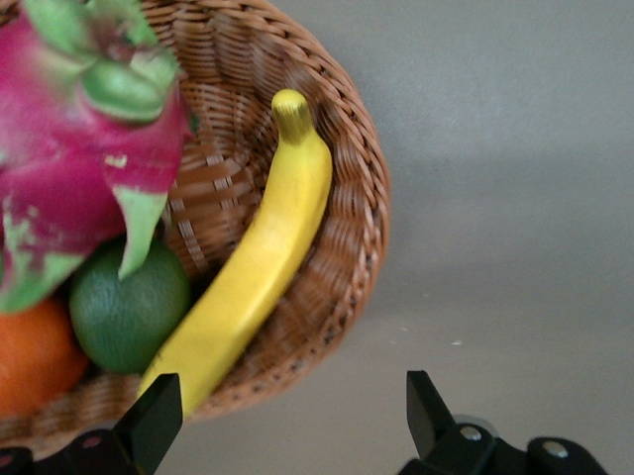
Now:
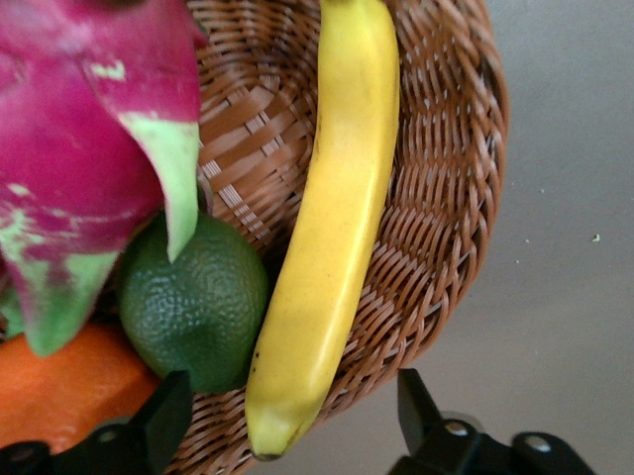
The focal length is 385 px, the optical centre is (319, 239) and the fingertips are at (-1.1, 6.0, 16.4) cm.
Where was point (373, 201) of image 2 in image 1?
[280, 273]
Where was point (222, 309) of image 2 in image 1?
[146, 318]
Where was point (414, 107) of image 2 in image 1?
[335, 211]
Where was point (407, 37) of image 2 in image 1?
[339, 166]
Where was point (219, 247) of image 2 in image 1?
[159, 274]
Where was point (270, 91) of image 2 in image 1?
[239, 165]
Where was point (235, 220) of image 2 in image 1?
[184, 246]
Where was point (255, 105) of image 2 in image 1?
[225, 170]
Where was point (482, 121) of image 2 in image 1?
[366, 244]
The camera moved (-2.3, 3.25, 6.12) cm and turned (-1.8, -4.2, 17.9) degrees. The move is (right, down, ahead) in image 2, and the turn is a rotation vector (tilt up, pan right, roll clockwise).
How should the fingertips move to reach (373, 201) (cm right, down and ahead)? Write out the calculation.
Match in image 1: (280, 273)
Lens distortion: small
Corrected for the turn = (280, 273) rotated by (1.8, 4.2, -17.9) degrees = (318, 267)
Disparity in y = 267 − 201 = 66 px
Pixels from centre = 267 − 239 = 28 px
Depth = (focal length × move down − pixels from centre × move ahead) / disparity = (385 × 3.25 − 28 × 6.12) / 66 = (1251.25 − 171.36) / 66 = 1079.89 / 66 = 16.4 cm
Right of the camera = (x − centre x) × depth / focal length = (373 − 319) × 16.4 / 385 = 2.3 cm
Down from the camera = (y − centre y) × depth / focal length = (201 − 239) × 16.4 / 385 = -1.6 cm
From the fingertips = (right, down, depth) − fingertips = (2.3, -1.6, 16.4) − (-1.1, 6.0, 16.4) = (3.4, -7.6, 0.0) cm
If I closed now, would that point be between the fingertips? no
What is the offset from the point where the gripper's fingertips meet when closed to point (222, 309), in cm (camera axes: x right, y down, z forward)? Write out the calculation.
Match in image 1: (146, 318)
Lens distortion: small
Corrected for the turn = (146, 318) rotated by (1.8, 4.2, -17.9) degrees = (209, 347)
Disparity in y = 347 − 309 = 38 px
Pixels from centre = 347 − 239 = 108 px
Depth = (focal length × move down − pixels from centre × move ahead) / disparity = (385 × 3.25 − 108 × 6.12) / 38 = (1251.25 − 660.96) / 38 = 590.29 / 38 = 15.5 cm
Right of the camera = (x − centre x) × depth / focal length = (222 − 319) × 15.5 / 385 = -3.9 cm
Down from the camera = (y − centre y) × depth / focal length = (309 − 239) × 15.5 / 385 = 2.8 cm
From the fingertips = (right, down, depth) − fingertips = (-3.9, 2.8, 15.5) − (-1.1, 6.0, 16.4) = (-2.8, -3.2, -0.9) cm
If I closed now, would that point be between the fingertips? no
